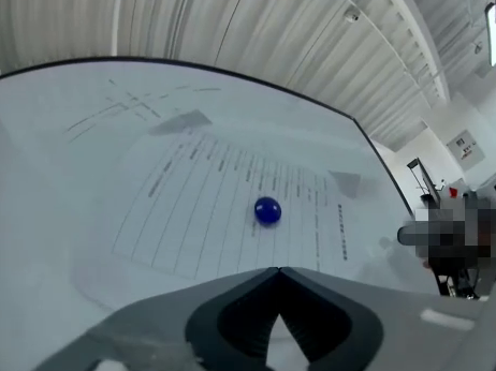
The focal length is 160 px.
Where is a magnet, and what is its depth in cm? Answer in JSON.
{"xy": [266, 212], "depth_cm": 16.0}
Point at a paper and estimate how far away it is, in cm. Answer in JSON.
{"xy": [214, 219], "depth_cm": 13.9}
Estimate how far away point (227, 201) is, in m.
0.155
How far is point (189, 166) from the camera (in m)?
0.156
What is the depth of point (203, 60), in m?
1.143
